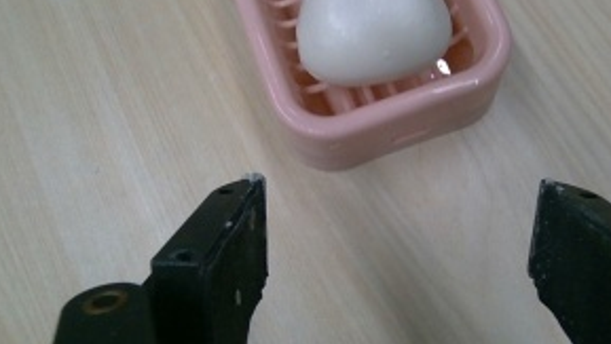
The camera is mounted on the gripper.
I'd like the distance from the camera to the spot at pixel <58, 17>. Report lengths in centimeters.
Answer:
21.5 centimeters
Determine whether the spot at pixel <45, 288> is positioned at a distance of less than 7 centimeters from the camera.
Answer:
No
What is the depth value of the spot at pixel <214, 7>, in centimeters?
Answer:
20.4 centimeters
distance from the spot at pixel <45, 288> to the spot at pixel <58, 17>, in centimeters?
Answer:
11.7 centimeters
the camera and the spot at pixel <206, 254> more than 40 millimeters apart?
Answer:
Yes
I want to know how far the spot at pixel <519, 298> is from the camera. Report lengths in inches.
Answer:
6.1 inches
